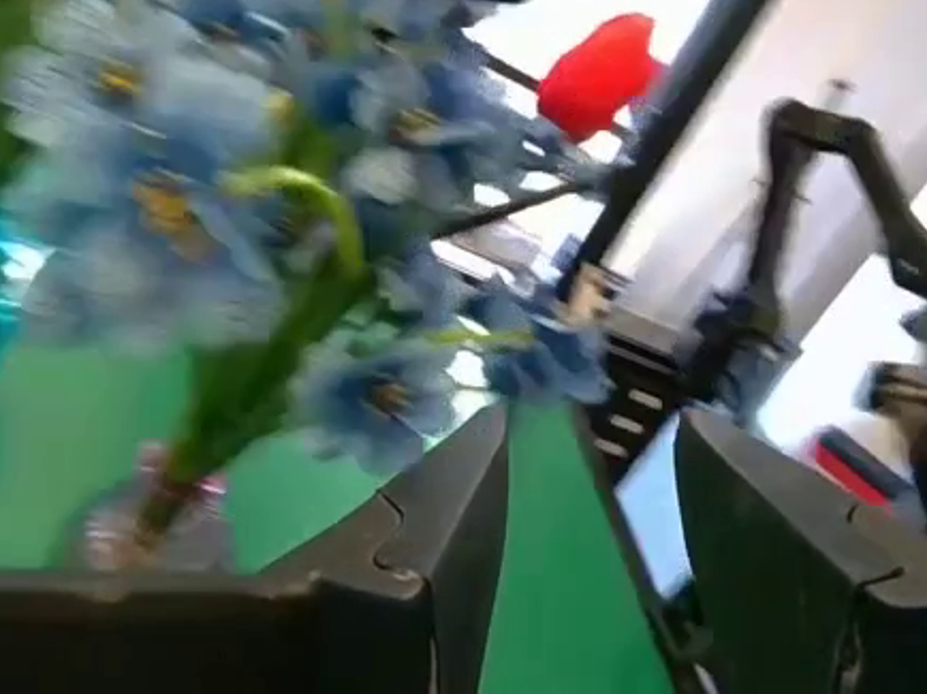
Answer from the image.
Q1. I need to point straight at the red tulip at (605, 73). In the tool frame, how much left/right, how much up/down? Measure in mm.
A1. It's 16 millimeters to the right and 53 millimeters up.

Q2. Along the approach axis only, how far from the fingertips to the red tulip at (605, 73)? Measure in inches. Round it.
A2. 5 inches more.

